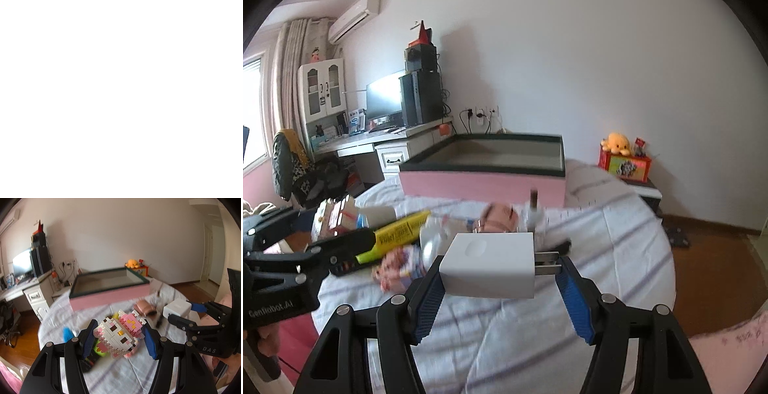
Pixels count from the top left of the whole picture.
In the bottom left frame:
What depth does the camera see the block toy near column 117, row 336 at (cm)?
8.2 cm
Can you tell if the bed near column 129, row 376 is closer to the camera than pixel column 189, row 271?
Yes
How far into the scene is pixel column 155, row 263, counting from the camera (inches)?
60.7 in
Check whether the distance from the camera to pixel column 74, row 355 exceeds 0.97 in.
Yes
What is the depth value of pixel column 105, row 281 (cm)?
46.8 cm
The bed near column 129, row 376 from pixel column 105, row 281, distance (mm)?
421 mm
